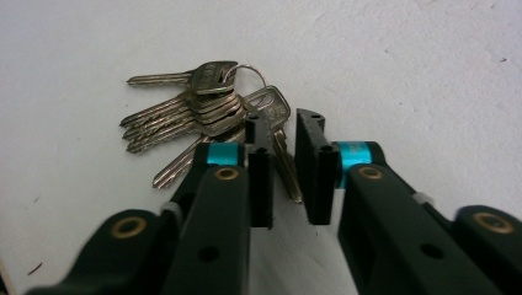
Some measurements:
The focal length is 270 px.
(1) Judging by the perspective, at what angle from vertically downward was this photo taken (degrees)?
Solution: 19
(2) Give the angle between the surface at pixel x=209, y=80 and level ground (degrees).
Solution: 9
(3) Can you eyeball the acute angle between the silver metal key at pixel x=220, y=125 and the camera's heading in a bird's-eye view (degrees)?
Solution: 81
